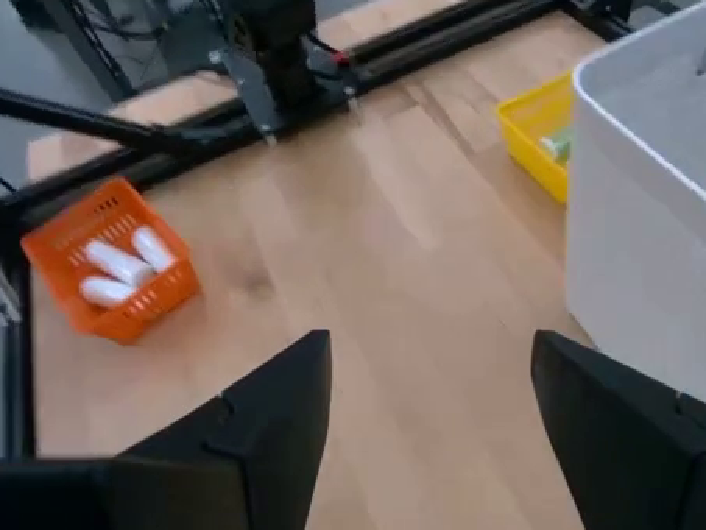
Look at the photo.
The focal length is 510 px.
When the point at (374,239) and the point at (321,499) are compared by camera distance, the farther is the point at (374,239).
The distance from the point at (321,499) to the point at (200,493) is 351 mm.
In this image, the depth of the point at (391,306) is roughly 447 mm.
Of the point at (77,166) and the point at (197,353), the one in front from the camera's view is the point at (197,353).
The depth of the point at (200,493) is 50 mm.
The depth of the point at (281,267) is 500 mm.
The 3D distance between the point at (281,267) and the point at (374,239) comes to 95 mm.
